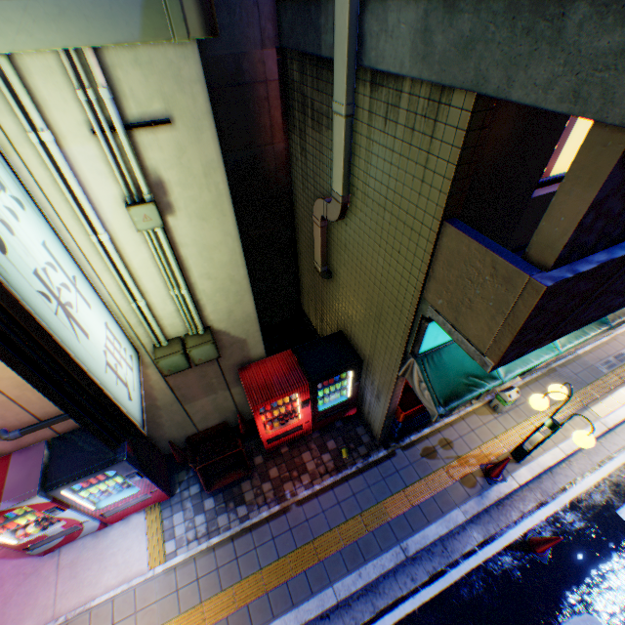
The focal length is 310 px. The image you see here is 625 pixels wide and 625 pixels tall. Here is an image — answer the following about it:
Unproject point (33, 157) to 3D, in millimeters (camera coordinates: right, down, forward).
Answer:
(-2596, -1441, 2910)

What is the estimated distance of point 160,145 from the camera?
3.26m

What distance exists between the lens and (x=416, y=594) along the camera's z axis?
5371mm

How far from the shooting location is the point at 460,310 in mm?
3400

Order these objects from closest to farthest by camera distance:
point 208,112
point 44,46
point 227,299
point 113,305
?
point 44,46 < point 208,112 < point 113,305 < point 227,299

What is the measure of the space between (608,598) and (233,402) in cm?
743

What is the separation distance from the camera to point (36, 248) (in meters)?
2.62

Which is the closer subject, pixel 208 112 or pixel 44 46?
pixel 44 46

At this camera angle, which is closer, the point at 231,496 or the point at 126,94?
the point at 126,94

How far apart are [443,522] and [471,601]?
3.66ft

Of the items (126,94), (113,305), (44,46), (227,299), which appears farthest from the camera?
(227,299)

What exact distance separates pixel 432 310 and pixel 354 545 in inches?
186

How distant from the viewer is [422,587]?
5430 millimetres

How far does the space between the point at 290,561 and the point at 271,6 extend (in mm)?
9211

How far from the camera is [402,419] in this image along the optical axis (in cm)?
641

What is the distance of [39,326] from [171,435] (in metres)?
5.05

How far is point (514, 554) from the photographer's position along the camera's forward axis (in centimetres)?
571

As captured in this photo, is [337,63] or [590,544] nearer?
[337,63]

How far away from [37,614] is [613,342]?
14135 millimetres

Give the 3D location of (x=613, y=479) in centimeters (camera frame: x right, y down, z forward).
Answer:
(629, 349, 652)

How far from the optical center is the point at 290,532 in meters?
5.87

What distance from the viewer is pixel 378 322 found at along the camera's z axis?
5172mm

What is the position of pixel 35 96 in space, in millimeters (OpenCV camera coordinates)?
(-2362, -1845, 2666)
